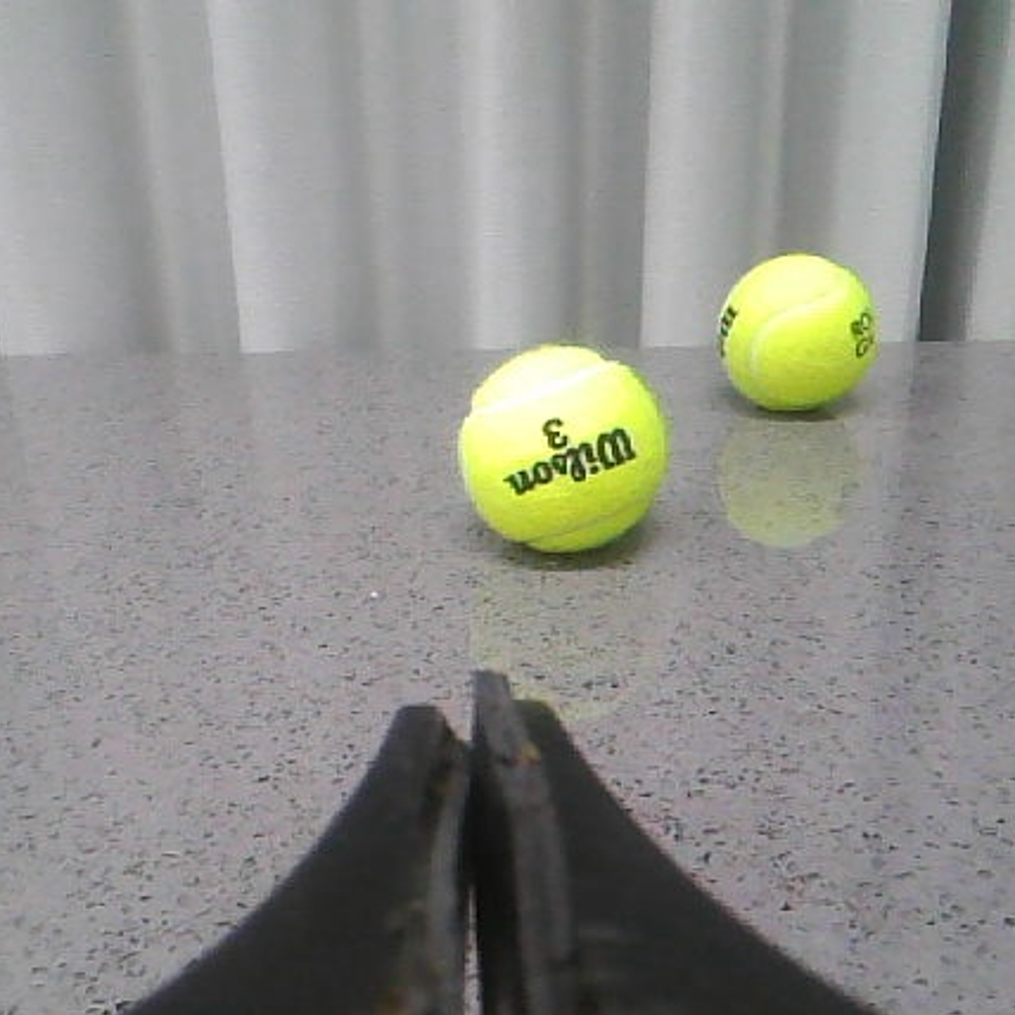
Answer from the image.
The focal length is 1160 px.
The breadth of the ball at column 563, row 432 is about 6.7 centimeters.
